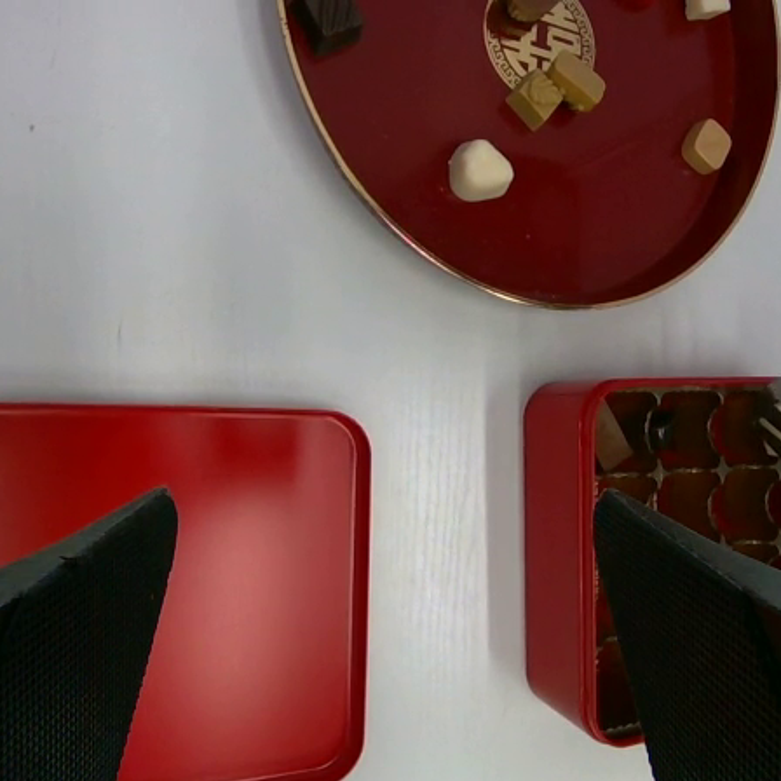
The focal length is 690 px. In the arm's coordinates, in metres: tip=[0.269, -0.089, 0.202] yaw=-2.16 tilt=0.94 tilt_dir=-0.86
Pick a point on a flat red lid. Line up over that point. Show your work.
Flat red lid: at (258, 591)
Spot straight below the gripper: (252, 466)
Gap right in the picture: about 0.003 m
Gap up in the picture: about -0.060 m
Picture right, in the arm's axes = (cos(yaw), sin(yaw)) = (cos(-2.16), sin(-2.16)) = (-0.556, -0.831)
Picture up, in the arm's axes = (-sin(yaw), cos(yaw)) = (0.831, -0.556)
Move = gap right * picture right + gap up * picture up = 0.003 * (-0.556, -0.831) + (-0.060) * (0.831, -0.556) = (-0.052, 0.031) m
Target = tip + move = (0.269, -0.089) + (-0.052, 0.031) = (0.217, -0.058) m
Distance to move = sqrt((-0.052)^2 + 0.031^2) = 0.061 m
Lined up already (within 0.02 m)? 0.061 >= 0.02, so no
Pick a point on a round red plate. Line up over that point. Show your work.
Round red plate: at (624, 210)
Spot straight below the gripper: (252, 466)
Gap right in the picture: about 0.209 m
Gap up in the picture: about 0.144 m
Picture right, in the arm's axes = (cos(yaw), sin(yaw)) = (cos(-2.16), sin(-2.16)) = (-0.556, -0.831)
Picture up, in the arm's axes = (-sin(yaw), cos(yaw)) = (0.831, -0.556)
Move = gap right * picture right + gap up * picture up = 0.209 * (-0.556, -0.831) + 0.144 * (0.831, -0.556) = (0.003, -0.254) m
Target = tip + move = (0.269, -0.089) + (0.003, -0.254) = (0.272, -0.343) m
Distance to move = sqrt(0.003^2 + (-0.254)^2) = 0.254 m
Lined up already (within 0.02 m)? 0.254 >= 0.02, so no
